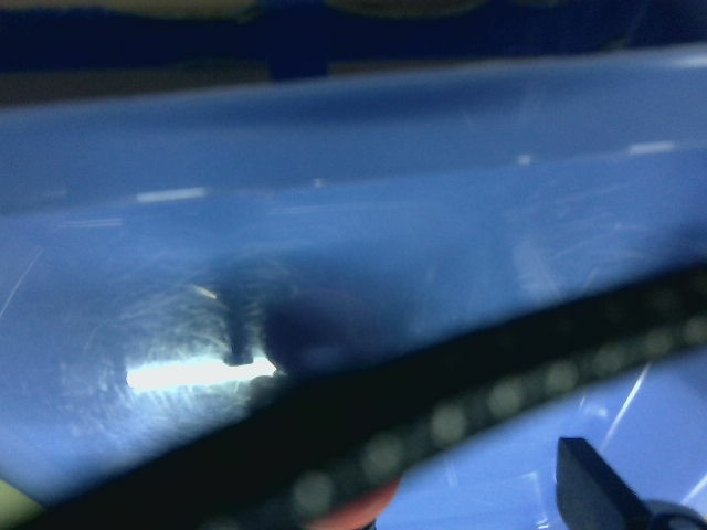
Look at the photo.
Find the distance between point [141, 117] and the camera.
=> 0.059 m
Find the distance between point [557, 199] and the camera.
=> 0.111 m
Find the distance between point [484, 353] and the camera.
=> 0.090 m
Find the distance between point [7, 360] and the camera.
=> 0.127 m
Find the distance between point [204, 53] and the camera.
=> 0.081 m
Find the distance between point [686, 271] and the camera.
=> 0.128 m
